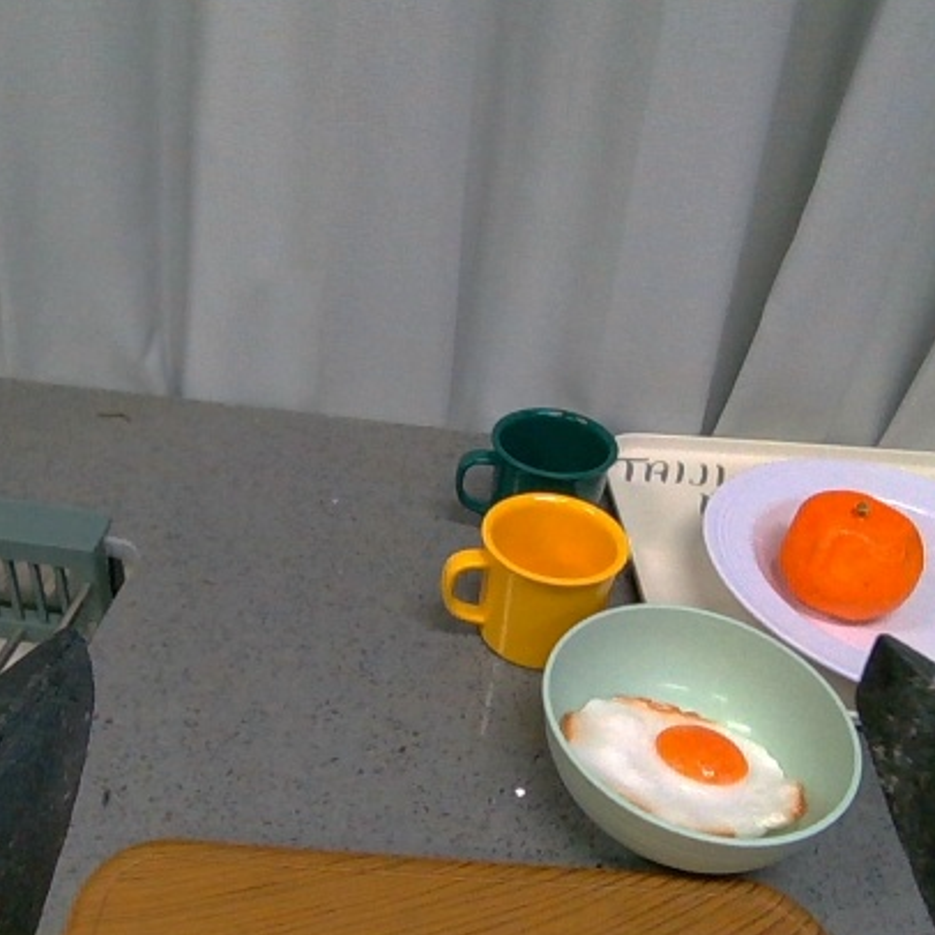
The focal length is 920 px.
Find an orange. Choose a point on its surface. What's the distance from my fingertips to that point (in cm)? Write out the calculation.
Where the fingertips would meet: at (475, 661), depth: about 10.2 cm
Orange: at (853, 556), depth: about 50.8 cm
Forward = object depth - fingertip depth = 50.8 - 10.2 = 40.6 cm
Right of the fingertips: about 25.1 cm
Down from the fingertips: about 1.6 cm
Total distance = sqrt(forward^2 + right^2 + down^2) = sqrt(40.6^2 + 25.1^2 + 1.6^2) = 47.8 cm
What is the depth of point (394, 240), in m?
0.621
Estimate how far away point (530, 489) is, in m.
0.530
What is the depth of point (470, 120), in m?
0.574
